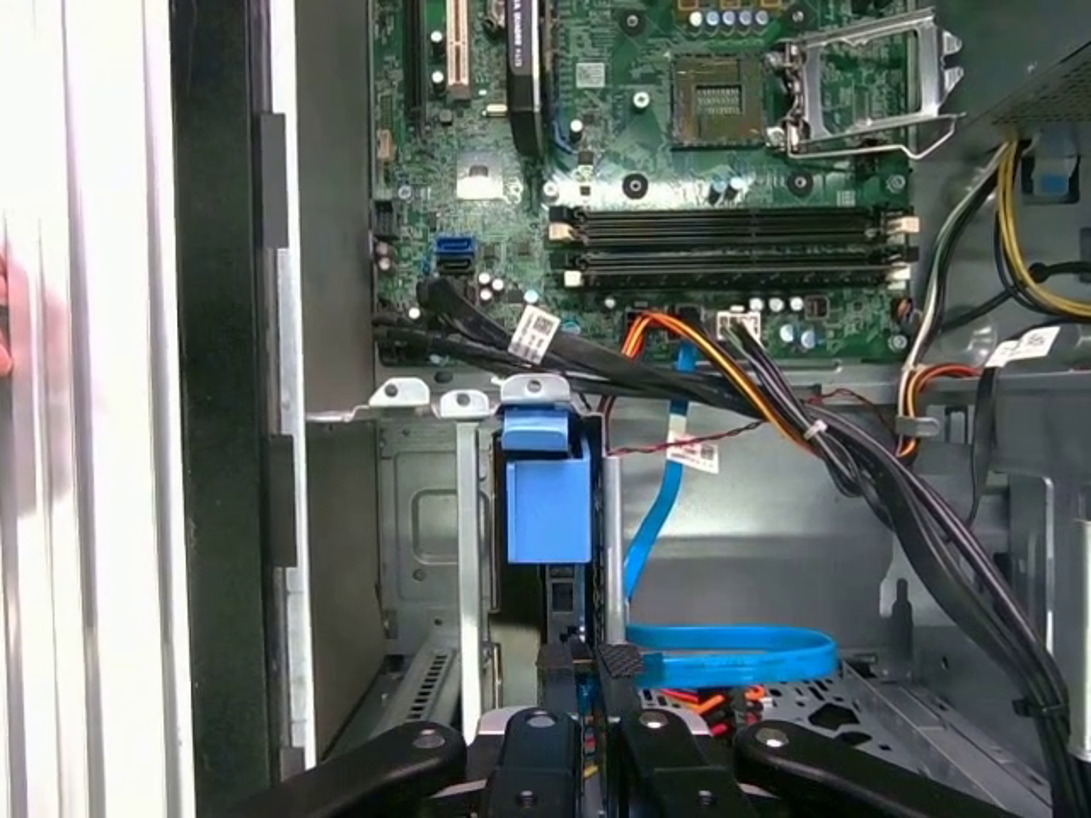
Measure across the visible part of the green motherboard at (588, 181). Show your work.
Physical size ≈ 24.2 cm
Edge pixels: (375, 181), (909, 181)
Size in pixels = 909 - 375 = 534 px
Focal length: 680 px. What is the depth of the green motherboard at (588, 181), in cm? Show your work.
Distance from the camera = focal length · physical size / size in pixels = 680 · 24.2 / 534 = 30.8 cm
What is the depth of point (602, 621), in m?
0.18
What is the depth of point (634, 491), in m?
0.33
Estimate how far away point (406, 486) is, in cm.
32.3
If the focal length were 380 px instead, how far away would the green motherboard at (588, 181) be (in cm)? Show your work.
Distance from the camera = focal length · physical size / size in pixels = 380 · 24.2 / 534 = 17.2 cm
